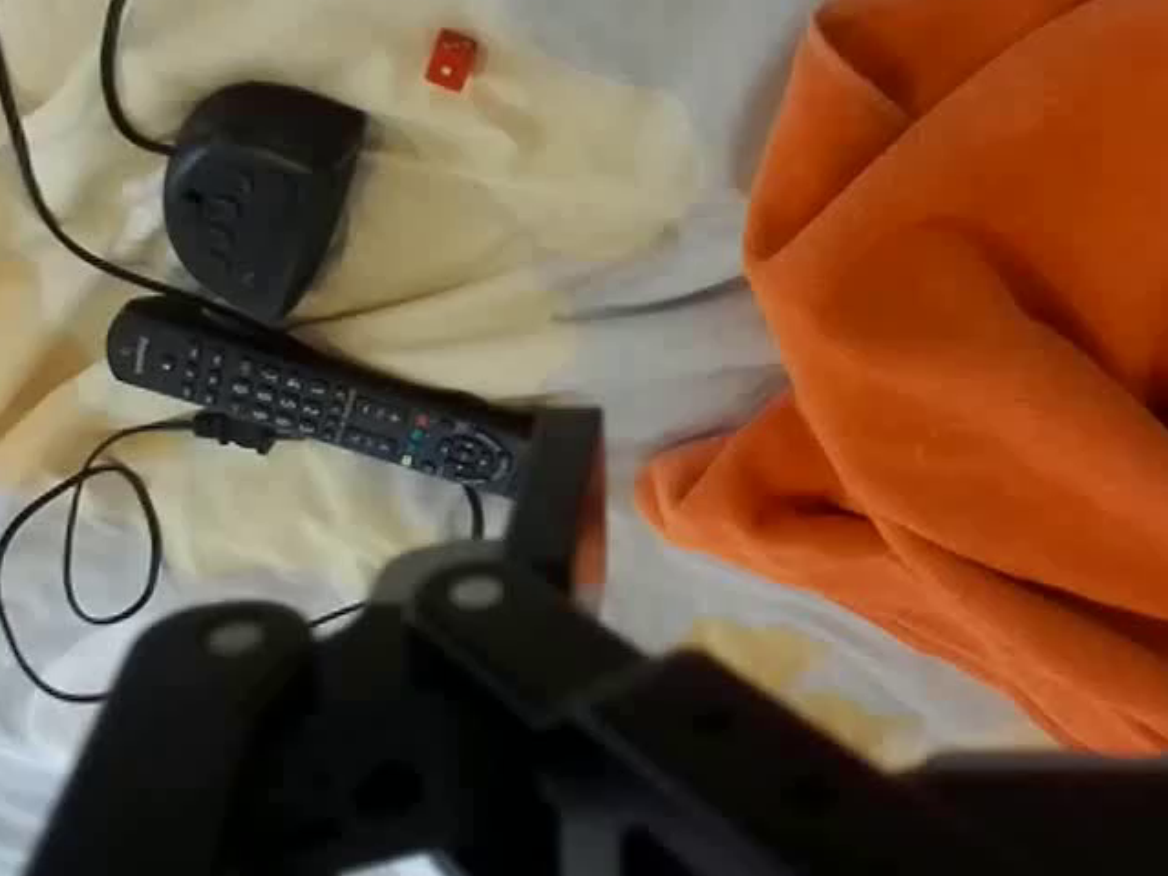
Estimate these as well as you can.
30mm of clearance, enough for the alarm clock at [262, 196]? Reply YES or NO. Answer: NO
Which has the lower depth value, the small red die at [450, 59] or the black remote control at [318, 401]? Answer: small red die
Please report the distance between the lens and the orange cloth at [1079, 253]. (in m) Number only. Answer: 0.47
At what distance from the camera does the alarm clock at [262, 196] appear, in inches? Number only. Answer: 21
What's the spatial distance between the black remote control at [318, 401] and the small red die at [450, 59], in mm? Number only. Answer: 183
